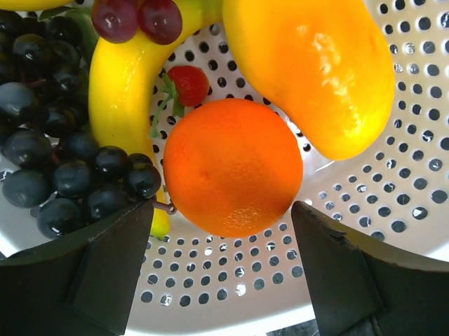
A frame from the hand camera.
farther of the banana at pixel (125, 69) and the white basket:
white basket
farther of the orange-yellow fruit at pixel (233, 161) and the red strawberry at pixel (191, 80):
red strawberry
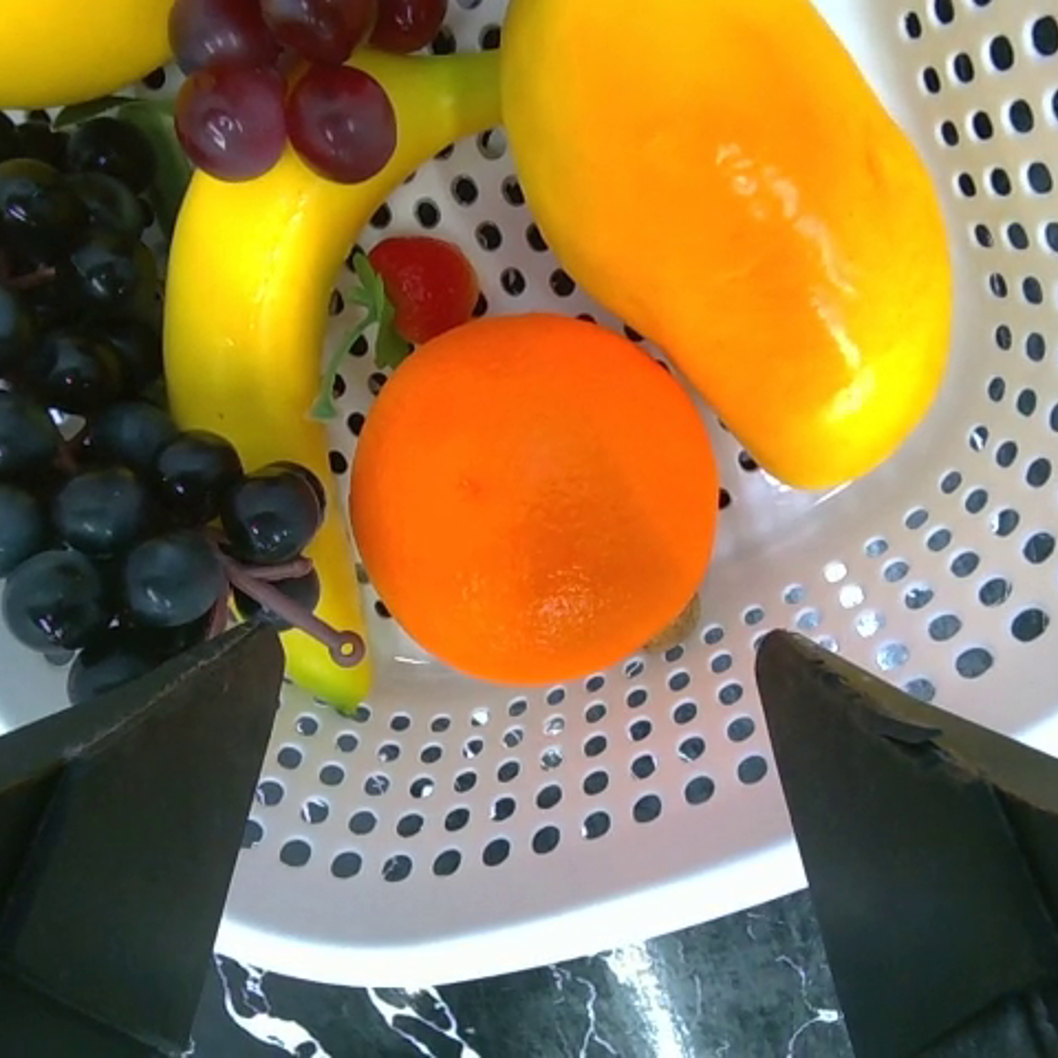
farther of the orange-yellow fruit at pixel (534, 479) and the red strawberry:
red strawberry
